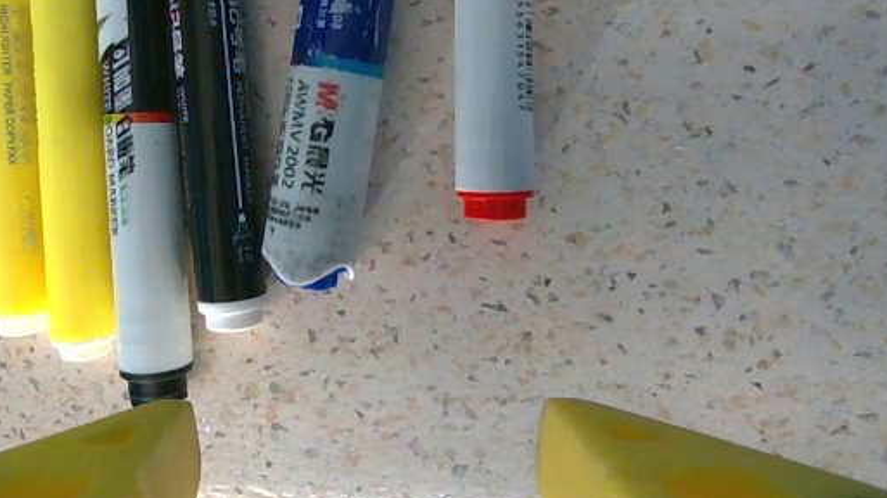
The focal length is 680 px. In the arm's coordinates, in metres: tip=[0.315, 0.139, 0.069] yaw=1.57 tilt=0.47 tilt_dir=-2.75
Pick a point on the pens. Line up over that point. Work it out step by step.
Pens: at (70, 106)
Going straight down, the gripper lands at: (416, 331)
Gap right in the image ≈ -0.075 m
Gap up in the image ≈ 0.051 m
Image right, in the arm's axes = (cos(yaw), sin(yaw)) = (cos(1.57), sin(1.57)) = (0.001, 1.000)
Image up, in the arm's axes = (-sin(yaw), cos(yaw)) = (-1.000, 0.001)
Move = gap right × image right + gap up × image up = -0.075 × (0.001, 1.000) + 0.051 × (-1.000, 0.001) = (-0.051, -0.075) m
Target = tip + move = (0.315, 0.139) + (-0.051, -0.075) = (0.264, 0.064) m
Distance to move = √((-0.051)² + (-0.075)²) = 0.091 m
Already lined up (within 0.02 m)? 0.091 ≥ 0.02, so no
